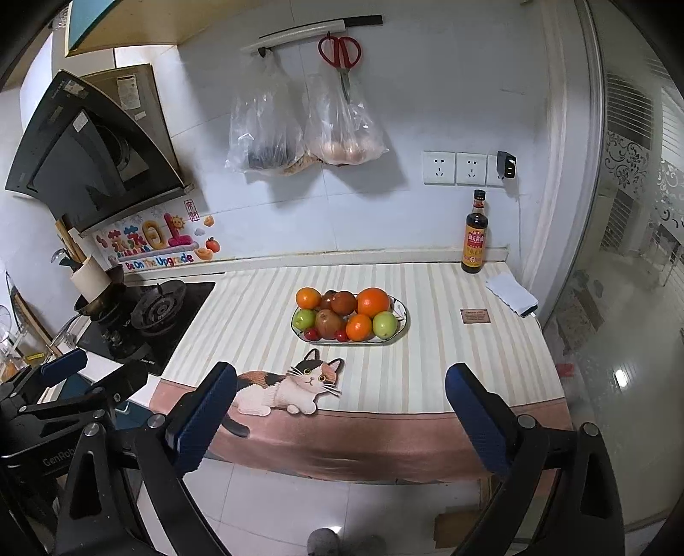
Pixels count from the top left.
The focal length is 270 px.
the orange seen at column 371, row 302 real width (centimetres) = 8
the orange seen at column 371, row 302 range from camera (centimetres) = 59
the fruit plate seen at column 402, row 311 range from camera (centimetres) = 62
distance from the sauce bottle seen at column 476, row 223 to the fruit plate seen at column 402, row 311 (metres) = 0.31
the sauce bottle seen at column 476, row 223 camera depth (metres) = 0.63
